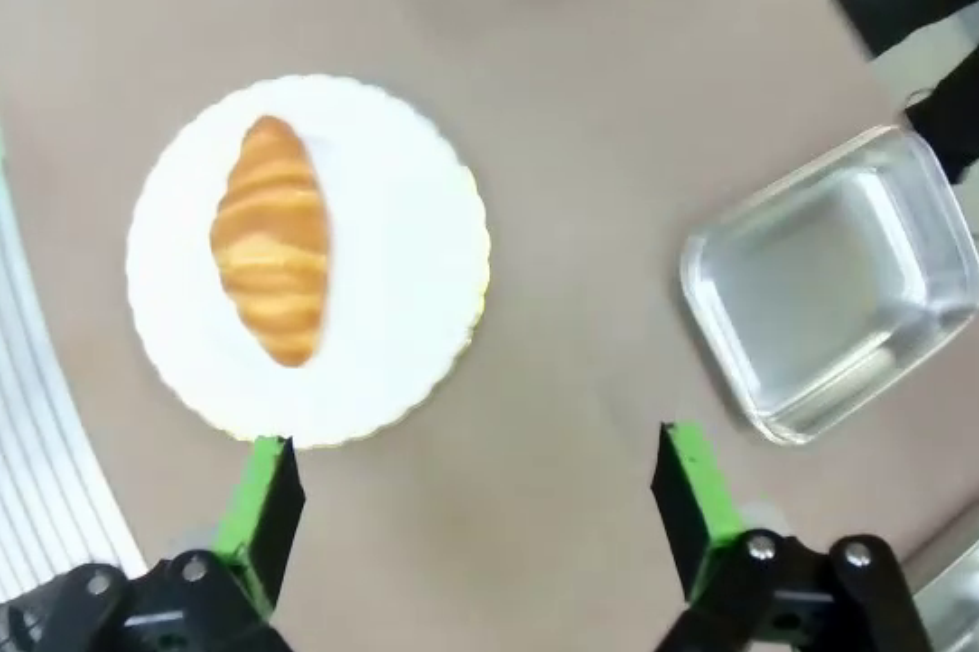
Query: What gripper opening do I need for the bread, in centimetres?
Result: ~6.8 cm
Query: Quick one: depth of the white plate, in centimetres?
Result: ~38.0 cm
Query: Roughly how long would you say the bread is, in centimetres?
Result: ~13.9 cm
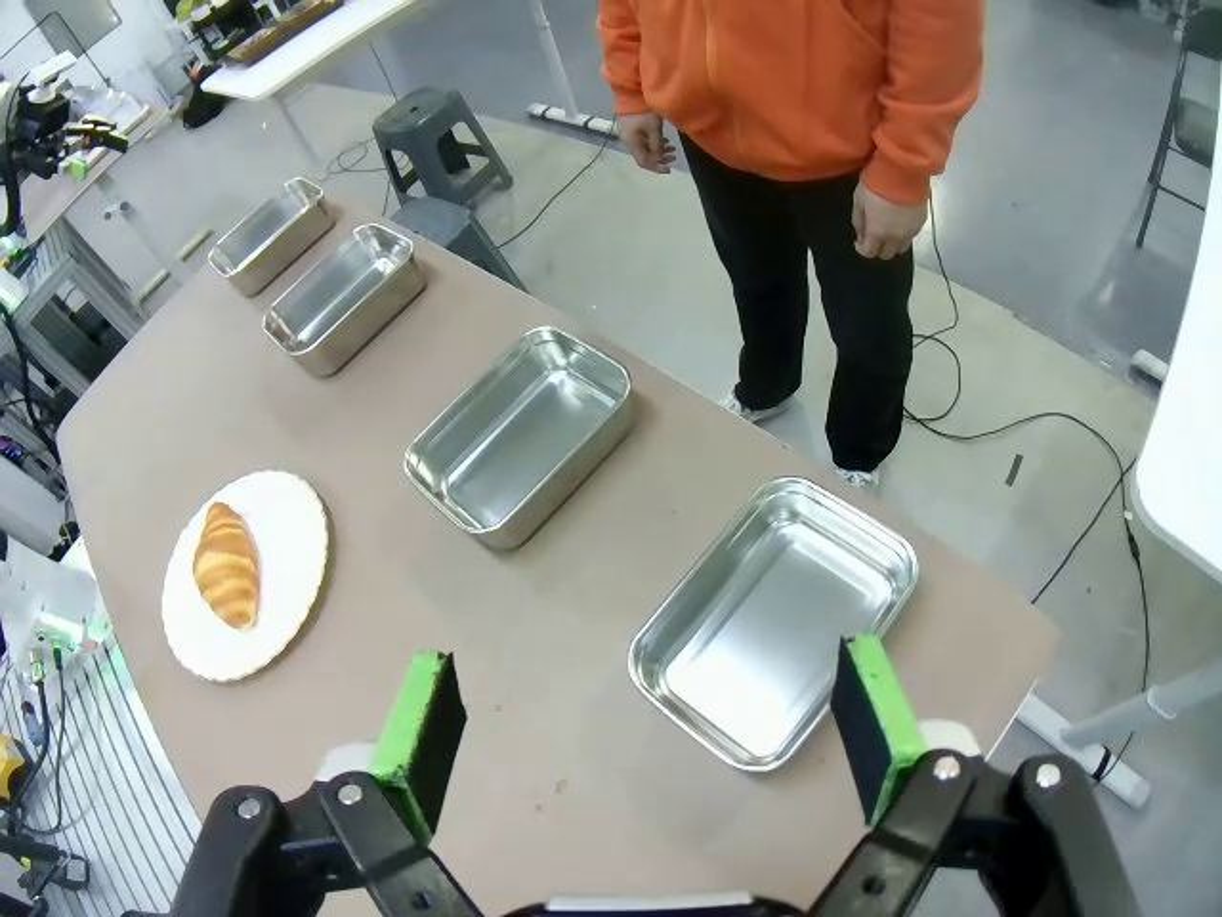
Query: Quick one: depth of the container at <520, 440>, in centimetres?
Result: ~61.8 cm
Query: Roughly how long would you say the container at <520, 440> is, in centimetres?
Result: ~19.5 cm
